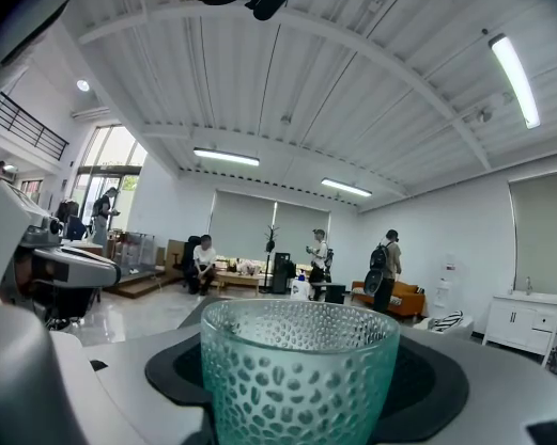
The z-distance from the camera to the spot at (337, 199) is 4.68 metres.
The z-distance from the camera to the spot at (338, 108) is 1.77 metres.
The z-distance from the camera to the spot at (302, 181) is 4.08 metres.
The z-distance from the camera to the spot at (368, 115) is 1.74 metres.
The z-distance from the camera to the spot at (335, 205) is 4.90 metres.
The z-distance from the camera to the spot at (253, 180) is 4.51 metres.
